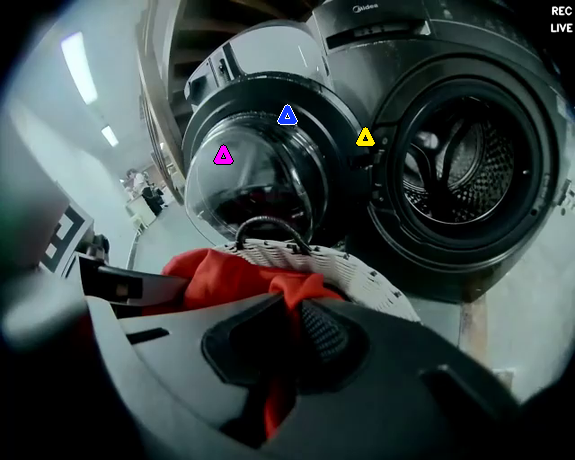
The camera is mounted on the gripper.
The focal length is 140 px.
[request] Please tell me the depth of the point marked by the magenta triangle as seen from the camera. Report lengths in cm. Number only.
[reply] 19.1
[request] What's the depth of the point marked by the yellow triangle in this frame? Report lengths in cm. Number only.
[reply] 19.5
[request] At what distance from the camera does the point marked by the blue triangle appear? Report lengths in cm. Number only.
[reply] 17.7
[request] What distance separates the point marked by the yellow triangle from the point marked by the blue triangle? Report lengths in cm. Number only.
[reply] 13.9
